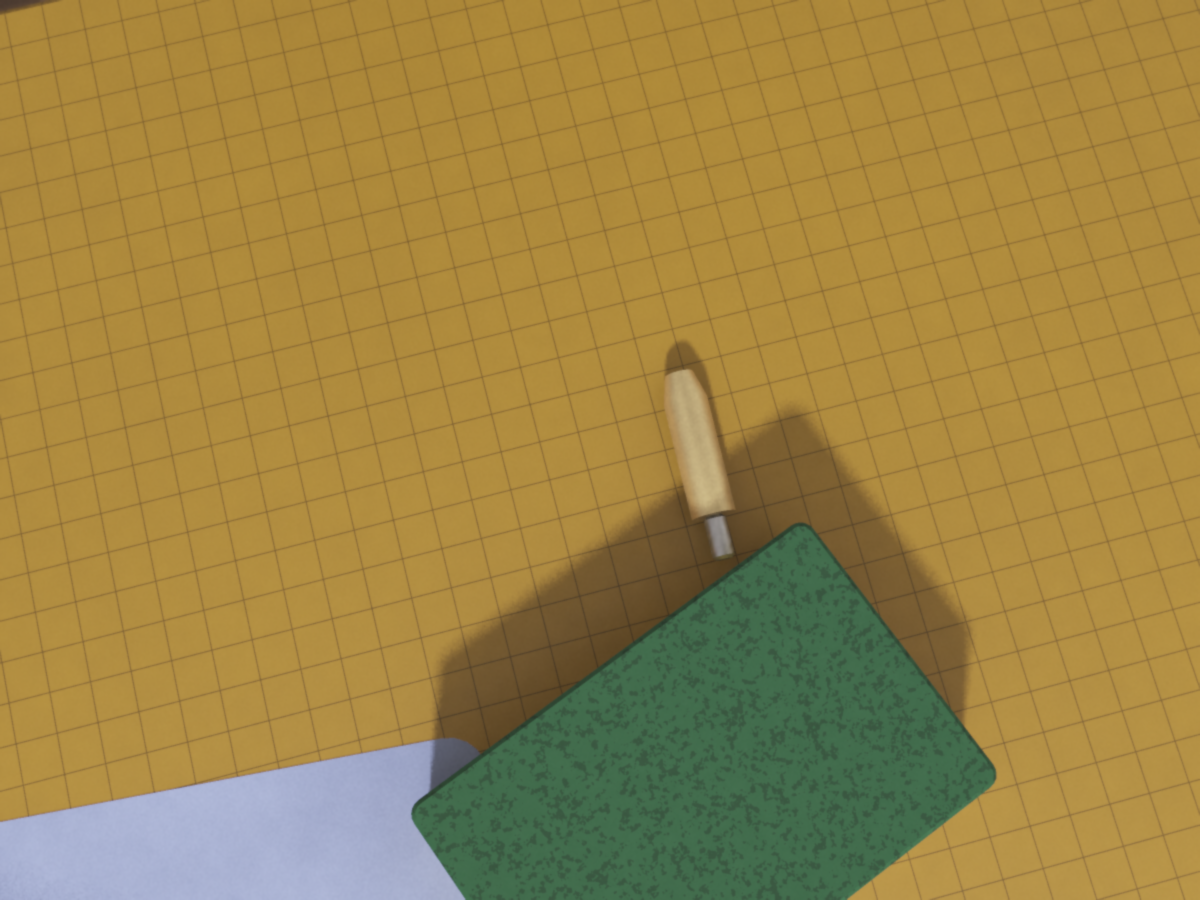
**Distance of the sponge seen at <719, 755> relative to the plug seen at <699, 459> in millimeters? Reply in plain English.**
I'd say 73 millimeters.

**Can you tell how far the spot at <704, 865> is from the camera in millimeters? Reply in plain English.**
About 292 millimeters from the camera.

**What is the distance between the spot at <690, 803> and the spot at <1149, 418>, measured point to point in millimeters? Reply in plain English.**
roughly 154 millimeters

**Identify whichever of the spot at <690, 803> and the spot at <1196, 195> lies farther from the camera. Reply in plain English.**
I think the spot at <1196, 195>.

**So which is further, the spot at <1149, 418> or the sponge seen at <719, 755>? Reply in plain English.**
That would be the spot at <1149, 418>.

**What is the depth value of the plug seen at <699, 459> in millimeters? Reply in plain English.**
Its depth is about 330 millimeters.

